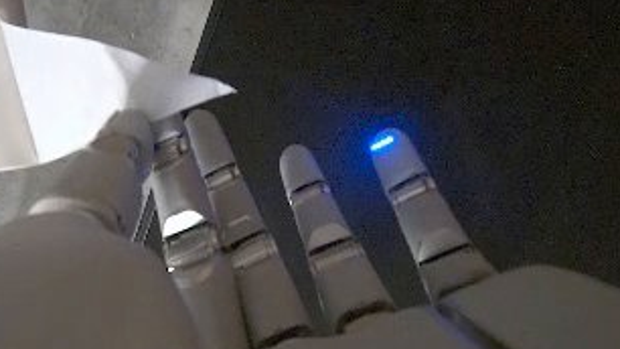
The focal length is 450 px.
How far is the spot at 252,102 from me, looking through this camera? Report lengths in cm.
Approximately 64.6 cm
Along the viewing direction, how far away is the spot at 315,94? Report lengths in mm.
Approximately 571 mm
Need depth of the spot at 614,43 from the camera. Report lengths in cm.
Approximately 39.3 cm
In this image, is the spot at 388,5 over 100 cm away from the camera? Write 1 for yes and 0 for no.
0
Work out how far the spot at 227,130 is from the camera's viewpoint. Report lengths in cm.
Approximately 66.6 cm
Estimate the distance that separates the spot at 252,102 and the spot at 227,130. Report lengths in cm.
Approximately 5.4 cm
